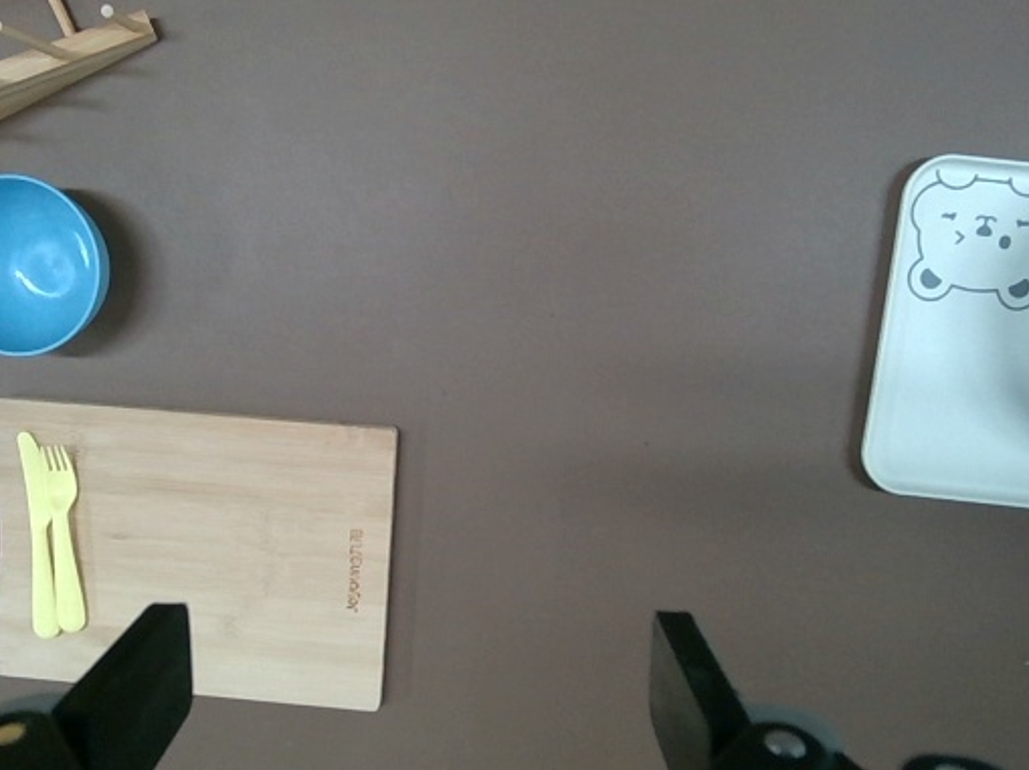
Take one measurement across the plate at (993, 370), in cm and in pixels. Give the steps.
Physical size: about 26.7 cm
Opposite edges: (984, 501), (1020, 161)
Size in pixels = sqrt((1020 - 984)^2 + (501 - 161)^2) = 342 px
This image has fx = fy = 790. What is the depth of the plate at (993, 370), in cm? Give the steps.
Distance from the camera = focal length * physical size / size in pixels = 790 * 26.7 / 342 = 61.7 cm
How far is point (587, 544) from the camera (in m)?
0.641
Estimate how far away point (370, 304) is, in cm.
62.7
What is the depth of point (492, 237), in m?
0.619
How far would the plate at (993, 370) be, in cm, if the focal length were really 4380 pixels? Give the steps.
Distance from the camera = focal length * physical size / size in pixels = 4380 * 26.7 / 342 = 341.9 cm
